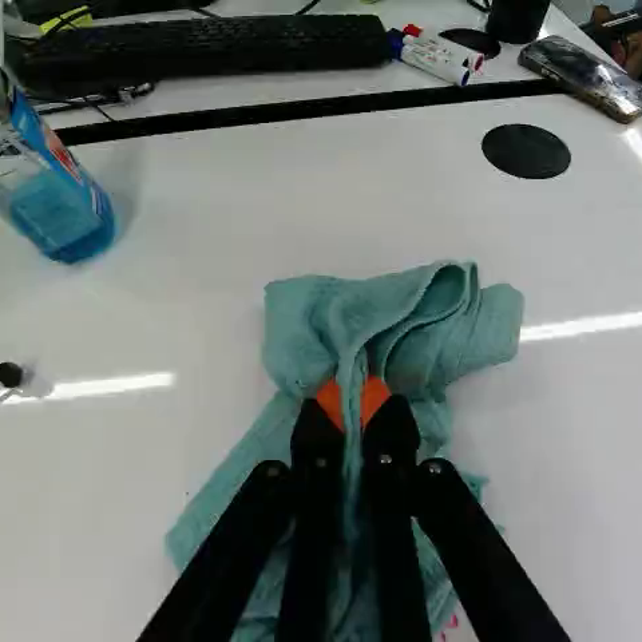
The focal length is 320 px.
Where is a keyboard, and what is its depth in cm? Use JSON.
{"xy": [206, 46], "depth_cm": 37.2}
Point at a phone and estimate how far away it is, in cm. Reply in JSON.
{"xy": [591, 74], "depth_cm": 37.6}
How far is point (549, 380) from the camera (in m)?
0.222
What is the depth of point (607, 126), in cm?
35.3
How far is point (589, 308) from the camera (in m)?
0.248
